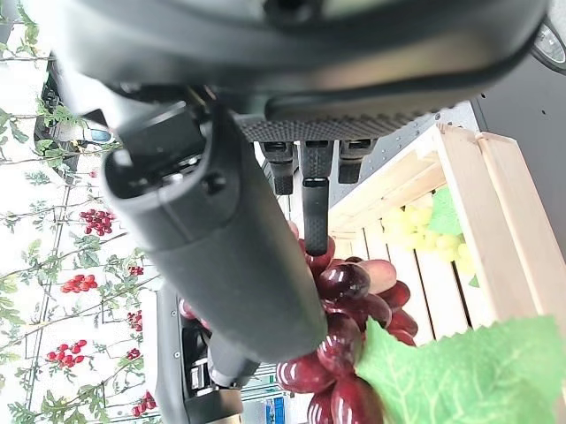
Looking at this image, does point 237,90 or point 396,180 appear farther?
point 396,180

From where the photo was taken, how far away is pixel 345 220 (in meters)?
0.54

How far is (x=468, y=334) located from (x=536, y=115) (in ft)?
1.32

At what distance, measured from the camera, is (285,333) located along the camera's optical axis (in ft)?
0.24

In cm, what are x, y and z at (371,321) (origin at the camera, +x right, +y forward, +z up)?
(3.9, 11.4, -4.3)

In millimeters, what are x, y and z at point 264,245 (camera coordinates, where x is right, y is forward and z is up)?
(-4, 62, -6)

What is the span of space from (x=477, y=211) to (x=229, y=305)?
0.30 meters

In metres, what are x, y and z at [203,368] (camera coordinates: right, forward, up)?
(-0.053, 0.183, -0.102)

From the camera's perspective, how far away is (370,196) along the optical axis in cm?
44.3

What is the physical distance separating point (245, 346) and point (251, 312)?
1.4 cm

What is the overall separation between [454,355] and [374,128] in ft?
0.29

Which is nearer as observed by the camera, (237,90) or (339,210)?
(237,90)

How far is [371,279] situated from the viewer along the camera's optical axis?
0.477 feet

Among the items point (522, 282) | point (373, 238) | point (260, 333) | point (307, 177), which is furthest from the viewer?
point (373, 238)

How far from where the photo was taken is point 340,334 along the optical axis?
0.12m

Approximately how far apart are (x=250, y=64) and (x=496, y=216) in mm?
323

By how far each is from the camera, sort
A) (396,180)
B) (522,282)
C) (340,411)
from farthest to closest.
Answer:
(396,180), (522,282), (340,411)

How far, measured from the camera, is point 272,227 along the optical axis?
64mm

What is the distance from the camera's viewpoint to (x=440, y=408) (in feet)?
0.31

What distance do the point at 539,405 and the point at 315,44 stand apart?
0.13m

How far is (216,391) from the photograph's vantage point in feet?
0.58

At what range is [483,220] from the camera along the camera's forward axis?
0.27 m

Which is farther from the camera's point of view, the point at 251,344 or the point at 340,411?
the point at 340,411
